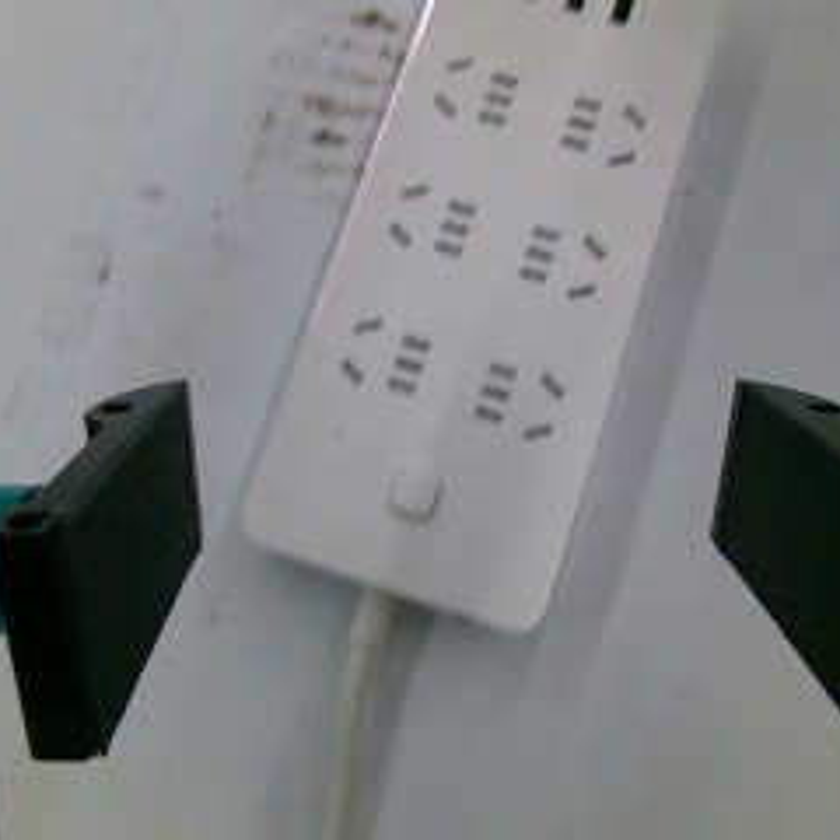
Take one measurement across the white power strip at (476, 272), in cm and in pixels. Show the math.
Actual size ≈ 8.5 cm
Opposite edges: (343, 230), (633, 322)
Apparent size = √((633 - 343)² + (322 - 230)²) = 304 px
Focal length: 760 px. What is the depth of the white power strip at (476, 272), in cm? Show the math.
Distance = focal length · actual size / apparent size = 760 · 8.5 / 304 = 21.2 cm
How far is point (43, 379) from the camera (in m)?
0.24
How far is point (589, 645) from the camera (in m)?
0.23
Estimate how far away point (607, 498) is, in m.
0.23
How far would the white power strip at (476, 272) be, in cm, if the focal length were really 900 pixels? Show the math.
Distance = focal length · actual size / apparent size = 900 · 8.5 / 304 = 25.2 cm
